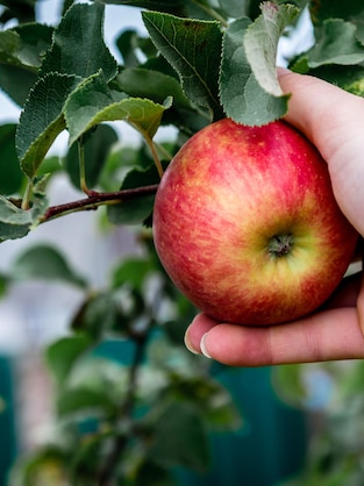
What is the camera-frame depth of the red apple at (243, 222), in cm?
28.3
